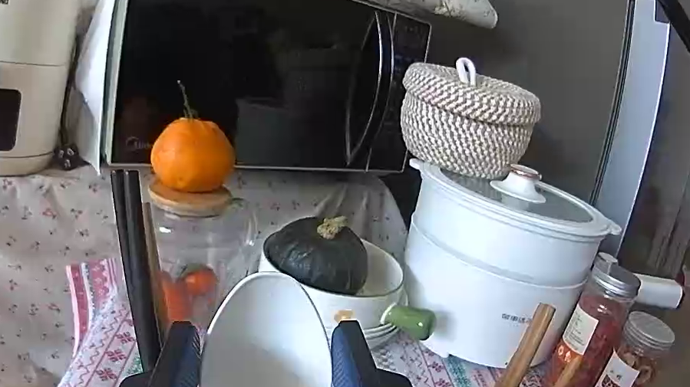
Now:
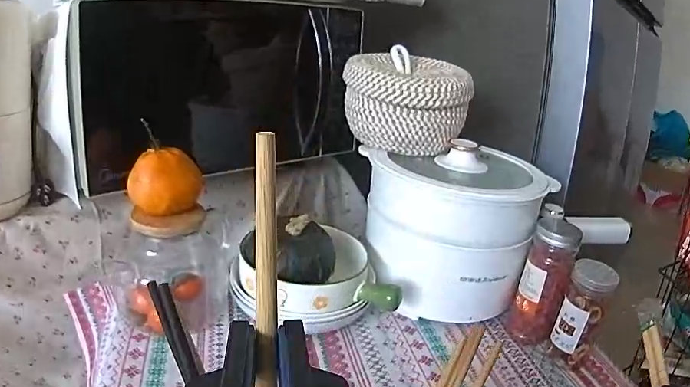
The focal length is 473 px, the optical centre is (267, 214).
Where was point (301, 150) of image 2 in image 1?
[346, 161]
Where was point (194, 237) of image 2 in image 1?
[215, 221]
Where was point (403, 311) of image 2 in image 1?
[432, 345]
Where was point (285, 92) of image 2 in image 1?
[338, 96]
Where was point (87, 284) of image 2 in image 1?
[93, 261]
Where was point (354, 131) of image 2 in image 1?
[408, 141]
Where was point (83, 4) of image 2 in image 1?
out of view
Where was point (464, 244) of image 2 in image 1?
[512, 276]
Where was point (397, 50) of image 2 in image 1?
[463, 63]
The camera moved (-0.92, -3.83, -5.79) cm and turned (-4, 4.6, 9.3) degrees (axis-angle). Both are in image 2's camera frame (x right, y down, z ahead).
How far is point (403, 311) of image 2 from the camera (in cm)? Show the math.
Match in image 1: (432, 345)
Lens distortion: too large to triangulate
Estimated depth ≈ 56.0 cm
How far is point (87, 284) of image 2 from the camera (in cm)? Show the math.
Match in image 1: (93, 261)
Lens distortion: too large to triangulate
Estimated depth ≈ 63.1 cm
